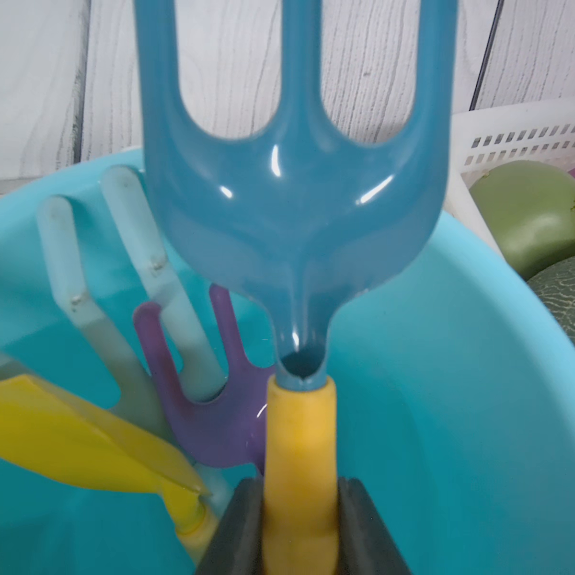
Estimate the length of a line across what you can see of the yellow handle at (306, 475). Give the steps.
True size: about 1.8 cm
Opposite edges: (264, 475), (337, 475)
Size in the image = 337 - 264 = 73 px
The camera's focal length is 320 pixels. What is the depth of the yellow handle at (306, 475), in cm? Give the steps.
Distance = focal length * true size / size in the image = 320 * 1.8 / 73 = 7.9 cm
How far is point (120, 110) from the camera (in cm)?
30.3
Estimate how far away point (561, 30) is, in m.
0.316
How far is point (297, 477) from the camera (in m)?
0.075
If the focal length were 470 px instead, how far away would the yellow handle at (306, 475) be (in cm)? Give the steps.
Distance = focal length * true size / size in the image = 470 * 1.8 / 73 = 11.6 cm
